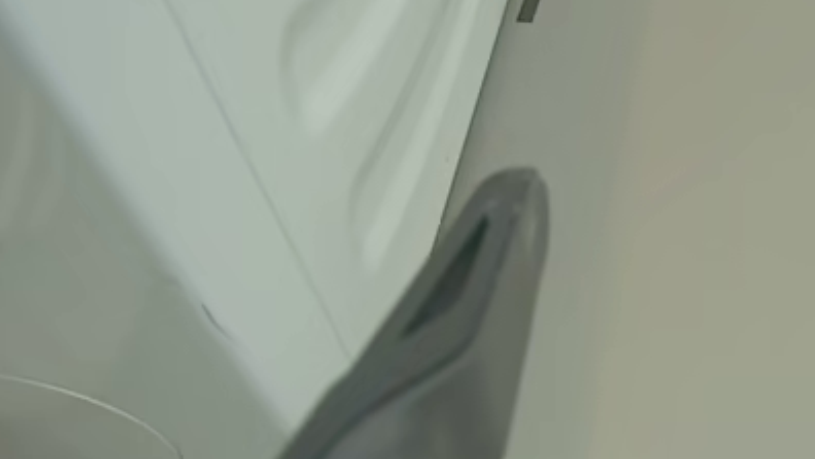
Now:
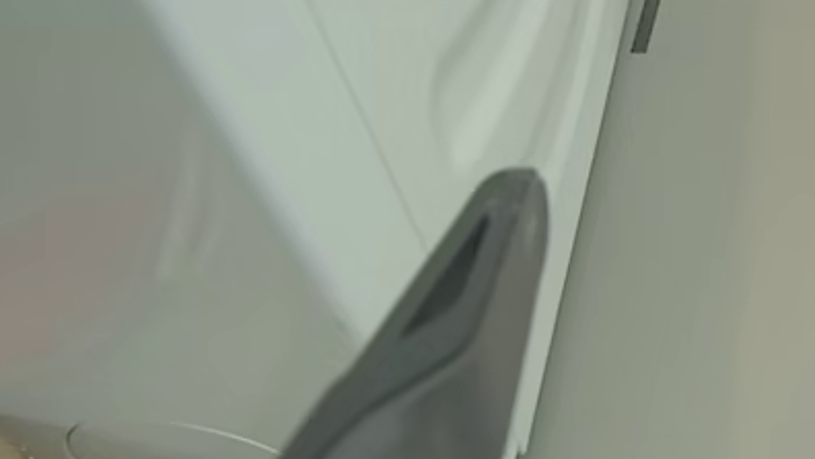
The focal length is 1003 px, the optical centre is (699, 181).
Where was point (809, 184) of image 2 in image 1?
[688, 159]
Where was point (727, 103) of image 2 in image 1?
[611, 77]
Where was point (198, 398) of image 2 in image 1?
[28, 355]
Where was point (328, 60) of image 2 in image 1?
[163, 9]
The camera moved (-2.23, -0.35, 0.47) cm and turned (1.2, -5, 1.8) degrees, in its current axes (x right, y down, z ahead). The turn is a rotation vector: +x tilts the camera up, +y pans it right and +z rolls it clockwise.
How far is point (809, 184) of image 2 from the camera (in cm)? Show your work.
In image 1: (688, 159)
Lens distortion: small
Without the rotation = (688, 159) rotated by (-1.2, 5, -1.8) degrees = (775, 179)
Shift in x = 775 - 809 = -34 px
Pixels from centre = 775 - 699 = 76 px
Depth = (focal length · move right - pixels from centre · move ahead) / shift = (1003 · (-2.23) - 76 · 0.47) / (-34) = (-2236.69 - 35.72) / (-34) = -2272.41 / (-34) = 66.8 cm
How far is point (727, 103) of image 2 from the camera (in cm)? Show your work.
In image 1: (611, 77)
Lens distortion: small
Without the rotation = (611, 77) rotated by (-1.2, 5, -1.8) degrees = (696, 100)
Shift in x = 696 - 727 = -31 px
Pixels from centre = 696 - 699 = -3 px
Depth = (focal length · move right - pixels from centre · move ahead) / shift = (1003 · (-2.23) - (-3) · 0.47) / (-31) = (-2236.69 - (-1.41)) / (-31) = -2235.28 / (-31) = 72.1 cm
